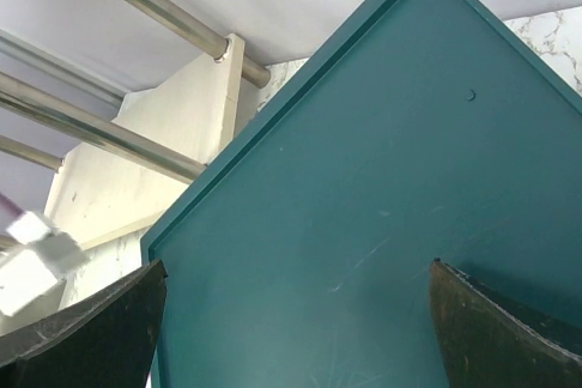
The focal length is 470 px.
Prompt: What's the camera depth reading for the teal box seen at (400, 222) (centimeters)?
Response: About 17.3 cm.

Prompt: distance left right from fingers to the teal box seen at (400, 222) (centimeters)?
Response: Right: 3.8 cm.

